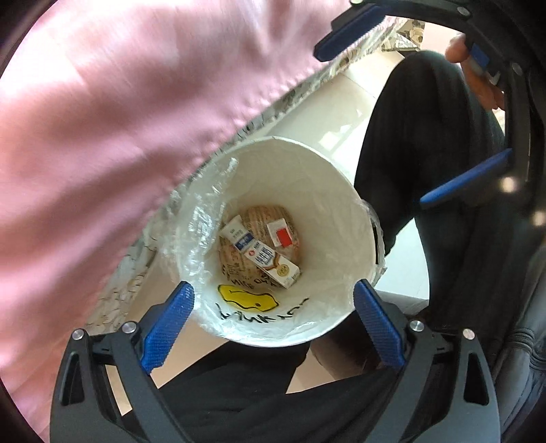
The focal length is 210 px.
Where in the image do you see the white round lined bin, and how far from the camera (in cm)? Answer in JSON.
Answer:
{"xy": [334, 204], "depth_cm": 29.7}

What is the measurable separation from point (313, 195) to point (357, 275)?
5.67 inches

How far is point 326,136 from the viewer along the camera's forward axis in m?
0.685

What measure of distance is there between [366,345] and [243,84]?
1.287 ft

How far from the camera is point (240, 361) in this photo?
231mm

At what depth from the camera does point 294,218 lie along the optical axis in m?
0.467

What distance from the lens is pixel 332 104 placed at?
27.89 inches

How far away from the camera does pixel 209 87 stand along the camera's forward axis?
85mm

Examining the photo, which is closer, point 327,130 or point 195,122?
point 195,122

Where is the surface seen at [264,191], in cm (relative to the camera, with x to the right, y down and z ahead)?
(-2.1, -6.8, 39.5)

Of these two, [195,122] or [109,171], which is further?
[195,122]

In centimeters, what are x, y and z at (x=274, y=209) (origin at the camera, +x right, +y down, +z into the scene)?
(-0.1, -4.0, 49.4)

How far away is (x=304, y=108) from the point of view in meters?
0.679

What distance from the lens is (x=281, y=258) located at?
1.472 ft

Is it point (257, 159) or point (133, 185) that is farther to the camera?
point (257, 159)

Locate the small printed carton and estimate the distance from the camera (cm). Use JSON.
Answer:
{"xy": [273, 260], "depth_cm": 45.1}

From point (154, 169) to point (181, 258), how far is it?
123 millimetres

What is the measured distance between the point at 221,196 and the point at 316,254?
0.233m

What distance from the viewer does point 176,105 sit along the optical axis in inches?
3.01
